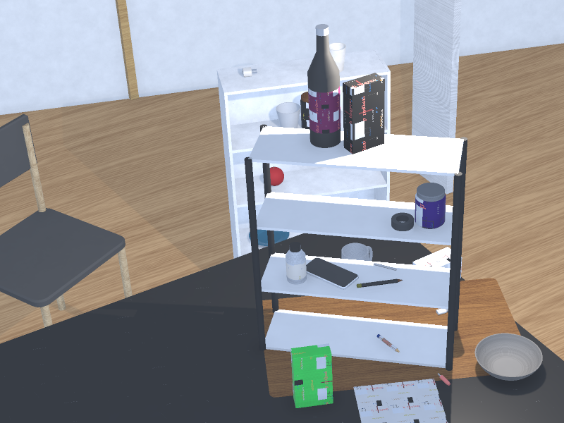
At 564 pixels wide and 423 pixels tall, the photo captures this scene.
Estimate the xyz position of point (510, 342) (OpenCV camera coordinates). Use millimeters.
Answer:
(604, 347, 2872)

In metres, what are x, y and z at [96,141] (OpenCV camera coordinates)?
(-0.913, -0.346, 5.364)

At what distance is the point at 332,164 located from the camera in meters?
2.573

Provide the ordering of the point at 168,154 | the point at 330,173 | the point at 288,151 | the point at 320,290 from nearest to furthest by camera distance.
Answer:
the point at 288,151 < the point at 320,290 < the point at 330,173 < the point at 168,154

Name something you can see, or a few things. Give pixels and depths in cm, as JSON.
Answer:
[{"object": "bottle", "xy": [295, 264], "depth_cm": 280.1}, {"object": "phone", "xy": [330, 273], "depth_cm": 285.4}]

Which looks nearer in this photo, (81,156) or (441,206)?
(441,206)

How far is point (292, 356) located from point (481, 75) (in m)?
3.438

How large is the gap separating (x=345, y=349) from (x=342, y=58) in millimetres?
1233

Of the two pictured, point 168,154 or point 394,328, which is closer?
point 394,328

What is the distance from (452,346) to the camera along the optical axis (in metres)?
2.789

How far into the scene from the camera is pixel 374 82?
2535 mm

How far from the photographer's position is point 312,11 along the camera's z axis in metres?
5.660

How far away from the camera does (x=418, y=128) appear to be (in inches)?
190.51

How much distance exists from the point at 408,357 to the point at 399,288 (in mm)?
202

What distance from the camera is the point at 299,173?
4.117 m

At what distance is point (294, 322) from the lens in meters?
3.016

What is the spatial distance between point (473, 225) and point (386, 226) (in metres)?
1.979

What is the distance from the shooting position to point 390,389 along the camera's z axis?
2784 mm
